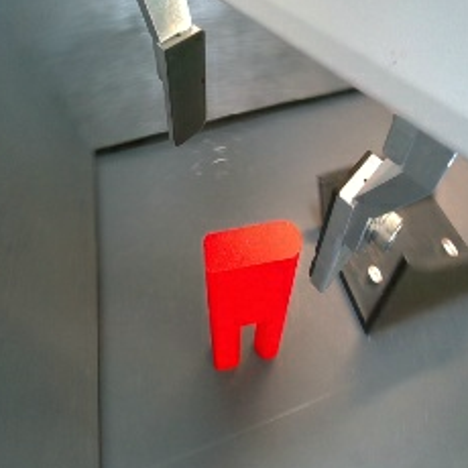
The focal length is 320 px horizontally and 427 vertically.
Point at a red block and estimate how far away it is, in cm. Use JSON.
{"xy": [249, 271], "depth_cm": 16.7}
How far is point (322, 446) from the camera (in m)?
0.219
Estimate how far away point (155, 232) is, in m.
0.304
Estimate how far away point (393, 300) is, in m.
0.223
